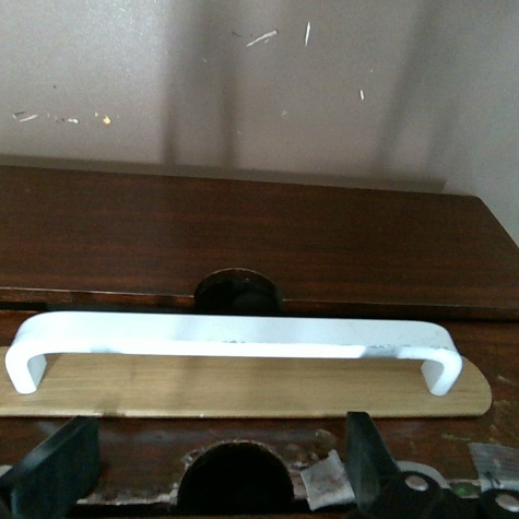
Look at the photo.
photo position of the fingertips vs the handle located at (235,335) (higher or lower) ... lower
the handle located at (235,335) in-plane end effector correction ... 0.01 m right; 0.04 m up
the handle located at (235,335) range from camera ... 0.14 m
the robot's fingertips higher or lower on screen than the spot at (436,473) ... higher
